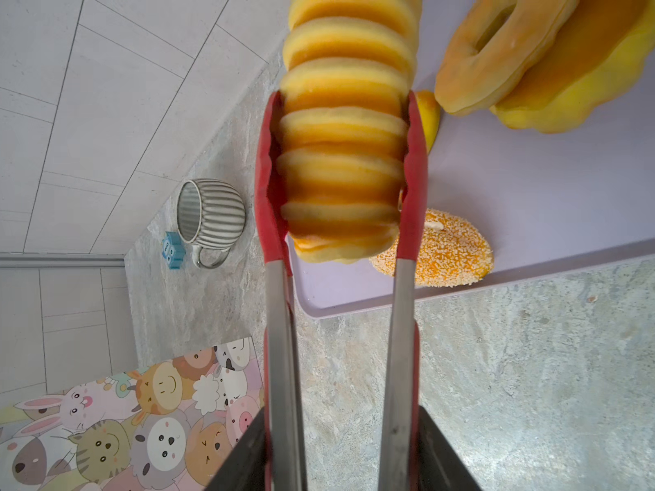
If this image is rotated 90 degrees clockwise, would the ribbed grey mug end up below or above the gripper?
Above.
Sliding the ribbed grey mug straight sideways out of the frame, which way is the shorter trip, left or right?
Left.
To drag the tray located at (635, 186) toward the middle of the image, which side of it do you hold, left or right?
Left.
